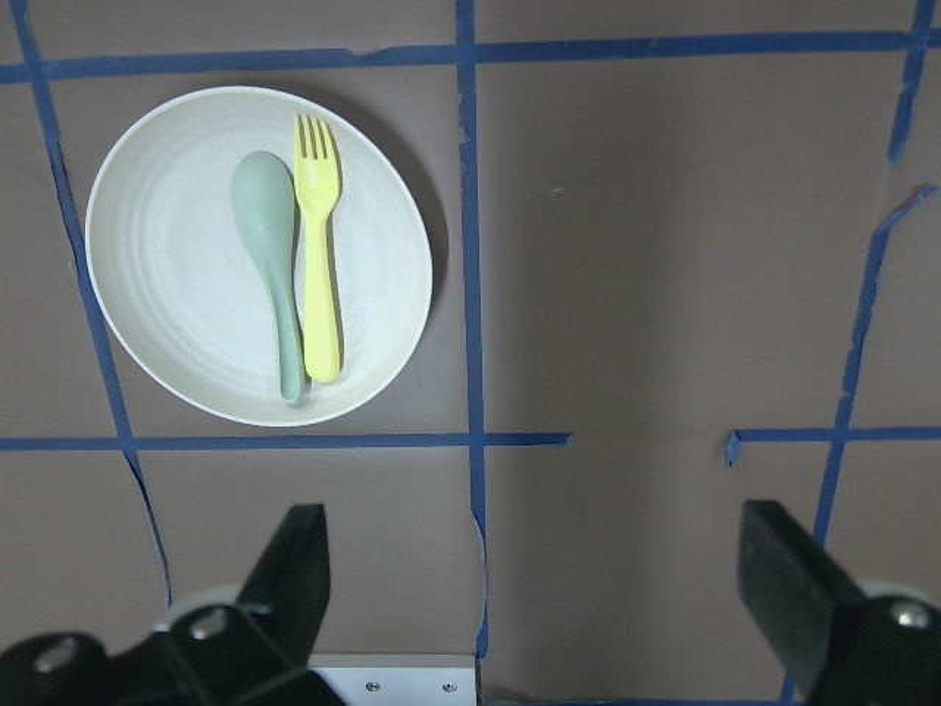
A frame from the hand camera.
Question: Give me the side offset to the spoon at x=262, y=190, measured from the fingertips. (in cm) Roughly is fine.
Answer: left by 14 cm

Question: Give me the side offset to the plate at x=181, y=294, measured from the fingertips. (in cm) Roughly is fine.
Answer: left by 20 cm

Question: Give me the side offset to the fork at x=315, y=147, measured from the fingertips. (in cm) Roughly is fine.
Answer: left by 11 cm

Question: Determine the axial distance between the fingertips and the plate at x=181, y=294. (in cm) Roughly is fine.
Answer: 26 cm

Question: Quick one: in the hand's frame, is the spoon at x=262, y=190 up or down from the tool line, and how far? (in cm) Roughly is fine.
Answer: up by 8 cm

